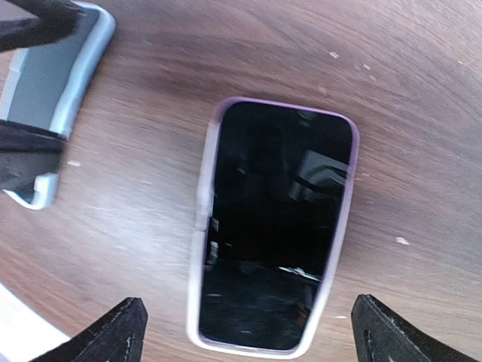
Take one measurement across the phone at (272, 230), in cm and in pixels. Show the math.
Real size ~ 8.5 cm
Opposite edges: (196, 218), (342, 242)
Apparent size = sqrt((342 - 196)**2 + (242 - 218)**2) = 148 px
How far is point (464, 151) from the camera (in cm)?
13.5
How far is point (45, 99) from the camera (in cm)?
13.6
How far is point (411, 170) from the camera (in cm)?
13.8
